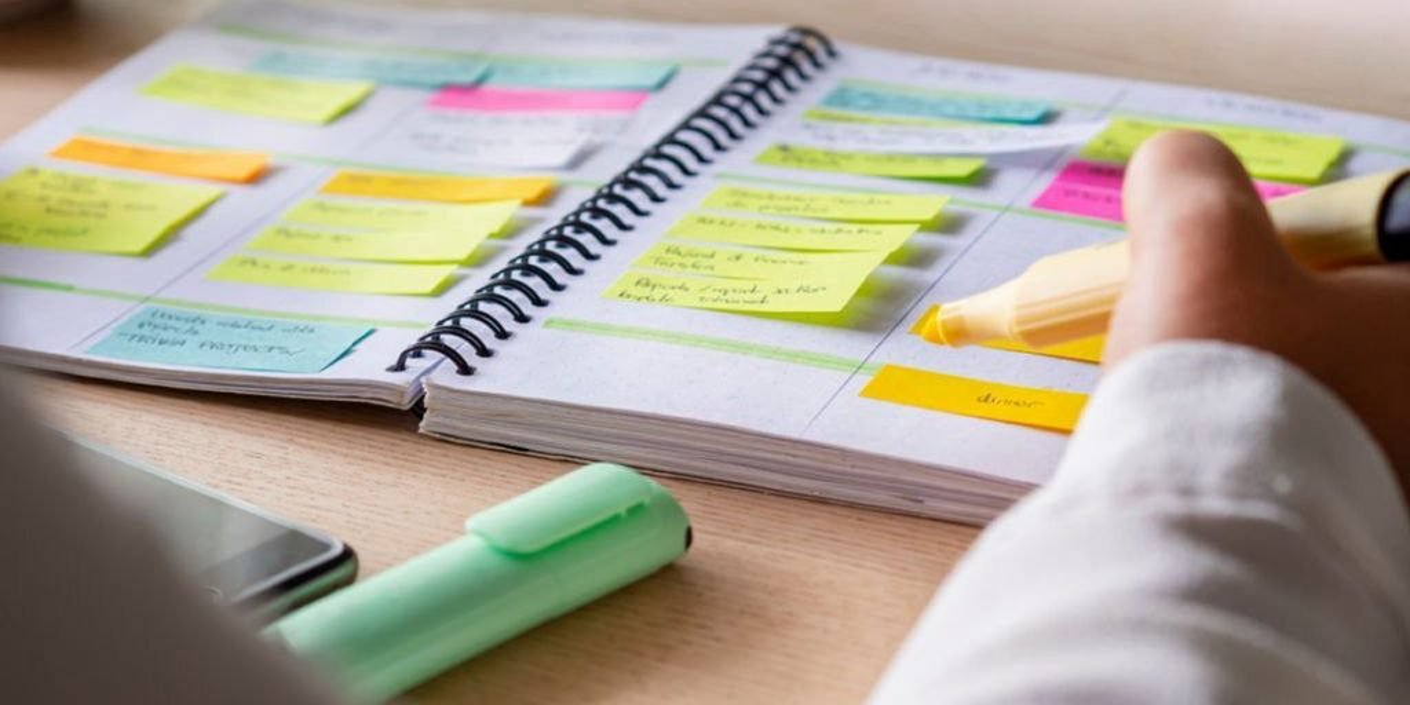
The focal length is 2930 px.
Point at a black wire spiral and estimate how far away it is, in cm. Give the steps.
Position in the image: (634, 179)
Opposite edges: (388, 369), (824, 36)
Apparent size = √((824 − 388)² + (369 − 36)²) = 549 px
Physical size ≈ 15.6 cm
Depth = focal length × physical size ÷ apparent size = 2930 × 15.6 ÷ 549 = 83.3 cm
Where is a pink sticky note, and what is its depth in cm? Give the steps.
Position in the image: (1106, 192)
Opposite edges: (1038, 194), (1300, 189)
Apparent size = √((1300 − 1038)² + (194 − 189)²) = 262 px
Physical size ≈ 7.3 cm
Depth = focal length × physical size ÷ apparent size = 2930 × 7.3 ÷ 262 = 81.6 cm
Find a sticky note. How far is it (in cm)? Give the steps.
Position in the image: (229, 340)
Opposite edges: (99, 340), (364, 338)
Apparent size = √((364 − 99)² + (340 − 338)²) = 265 px
Physical size ≈ 6.9 cm
Depth = focal length × physical size ÷ apparent size = 2930 × 6.9 ÷ 265 = 76.3 cm
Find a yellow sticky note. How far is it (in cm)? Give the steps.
Position in the image: (1239, 139)
Opposite edges: (1088, 142), (1339, 157)
Apparent size = √((1339 − 1088)² + (157 − 142)²) = 251 px
Physical size ≈ 7.2 cm
Depth = focal length × physical size ÷ apparent size = 2930 × 7.2 ÷ 251 = 84.0 cm
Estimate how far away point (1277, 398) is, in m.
0.568
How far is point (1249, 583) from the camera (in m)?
0.542
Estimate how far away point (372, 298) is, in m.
0.784
